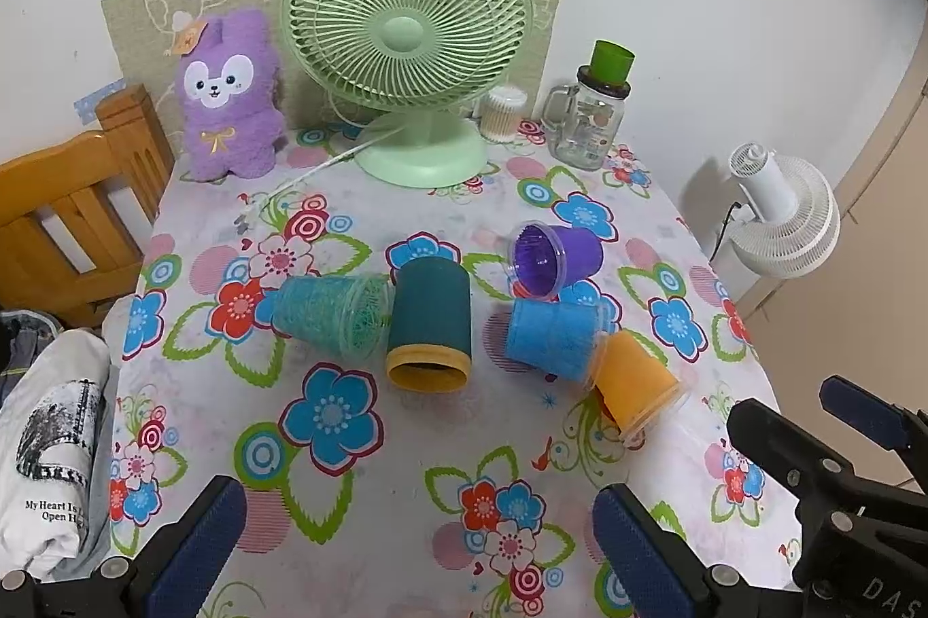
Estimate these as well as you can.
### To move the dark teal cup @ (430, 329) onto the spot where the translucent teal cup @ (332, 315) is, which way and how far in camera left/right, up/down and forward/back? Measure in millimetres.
Left: 75 mm, up: 10 mm and back: 4 mm.

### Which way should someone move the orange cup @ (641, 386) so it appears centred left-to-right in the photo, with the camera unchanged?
Left.

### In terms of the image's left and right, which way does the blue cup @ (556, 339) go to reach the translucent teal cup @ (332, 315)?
Left.

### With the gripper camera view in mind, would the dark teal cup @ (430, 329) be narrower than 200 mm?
Yes.

